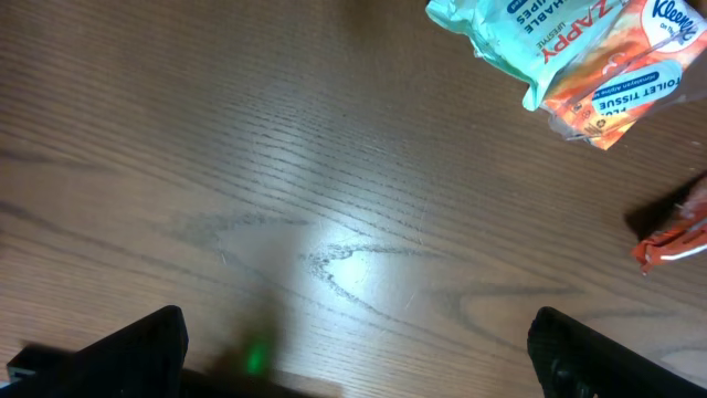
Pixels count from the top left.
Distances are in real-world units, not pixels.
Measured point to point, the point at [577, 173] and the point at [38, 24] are 35.0 cm apart.
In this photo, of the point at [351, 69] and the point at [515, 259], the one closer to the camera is the point at [351, 69].
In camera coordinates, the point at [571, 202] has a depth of 25.2 cm.
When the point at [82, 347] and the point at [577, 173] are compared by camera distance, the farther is the point at [82, 347].
